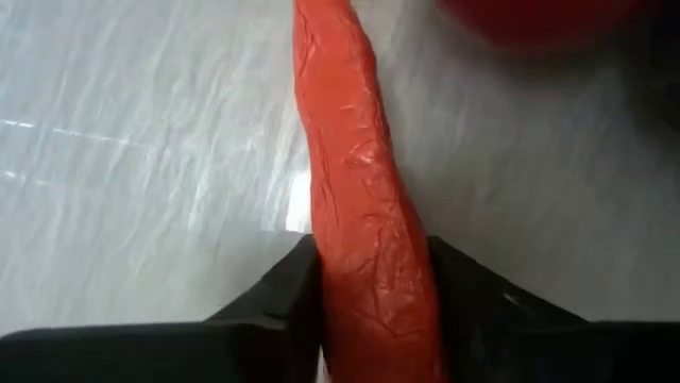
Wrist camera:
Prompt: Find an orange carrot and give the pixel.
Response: (356, 182)

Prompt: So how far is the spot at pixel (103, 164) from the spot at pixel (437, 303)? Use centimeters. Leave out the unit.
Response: 12.1

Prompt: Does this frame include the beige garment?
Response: nope

